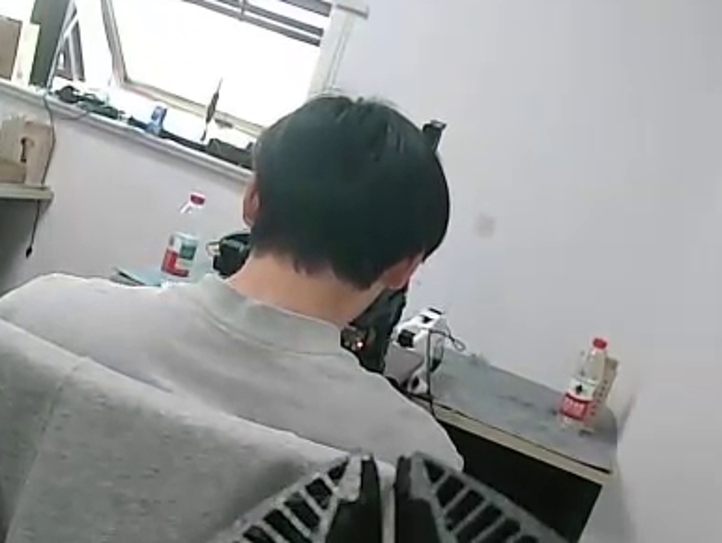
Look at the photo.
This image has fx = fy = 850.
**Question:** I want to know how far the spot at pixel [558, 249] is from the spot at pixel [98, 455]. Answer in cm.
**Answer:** 192.3 centimeters

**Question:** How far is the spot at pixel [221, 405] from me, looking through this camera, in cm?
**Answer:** 70.6 centimeters

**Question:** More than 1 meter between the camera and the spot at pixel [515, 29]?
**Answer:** yes

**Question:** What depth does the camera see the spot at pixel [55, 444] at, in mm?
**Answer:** 646 millimeters

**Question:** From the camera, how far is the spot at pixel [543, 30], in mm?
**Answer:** 2373 millimeters

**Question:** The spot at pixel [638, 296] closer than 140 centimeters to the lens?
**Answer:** no

